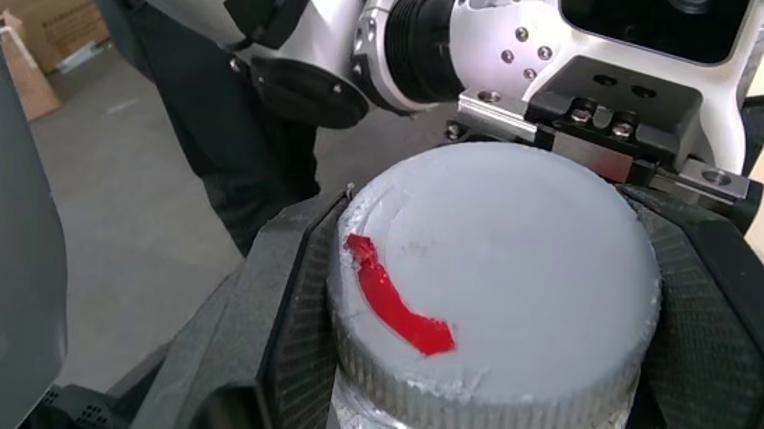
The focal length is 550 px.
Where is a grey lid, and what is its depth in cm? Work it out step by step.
Location: (496, 295)
Opposite edges: (332, 267), (656, 321)
Apparent size = √((656 - 332)² + (321 - 267)²) = 328 px
True size ≈ 4.5 cm
Depth = focal length · true size / apparent size = 550 · 4.5 / 328 = 7.5 cm
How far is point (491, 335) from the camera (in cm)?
7.0
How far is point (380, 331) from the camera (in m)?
0.07
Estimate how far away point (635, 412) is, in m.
0.08
